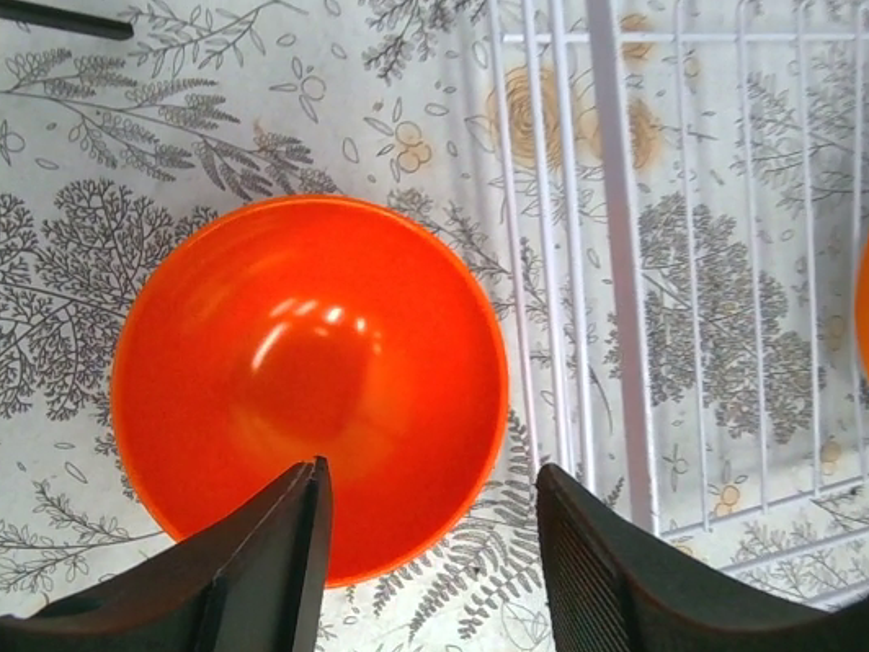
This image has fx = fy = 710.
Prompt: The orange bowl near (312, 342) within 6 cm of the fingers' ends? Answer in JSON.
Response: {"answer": false}

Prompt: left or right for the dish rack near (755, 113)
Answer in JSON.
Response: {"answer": "right"}

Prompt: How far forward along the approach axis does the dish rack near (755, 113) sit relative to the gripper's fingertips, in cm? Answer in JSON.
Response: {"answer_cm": 20}

